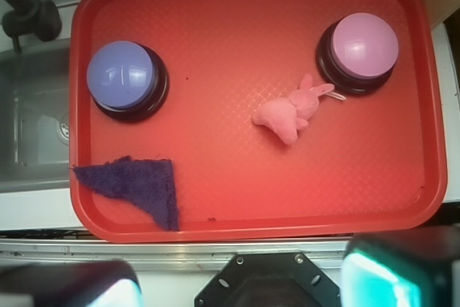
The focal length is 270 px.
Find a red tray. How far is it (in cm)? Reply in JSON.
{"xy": [420, 105], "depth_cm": 29.5}
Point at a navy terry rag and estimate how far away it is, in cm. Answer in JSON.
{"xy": [136, 185], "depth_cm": 27.7}
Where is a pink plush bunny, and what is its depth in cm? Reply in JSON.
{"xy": [286, 114], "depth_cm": 25.9}
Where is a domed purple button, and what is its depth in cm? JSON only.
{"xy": [122, 75], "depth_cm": 25.9}
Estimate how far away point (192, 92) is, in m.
0.29
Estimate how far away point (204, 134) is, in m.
0.29
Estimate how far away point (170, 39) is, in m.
0.30
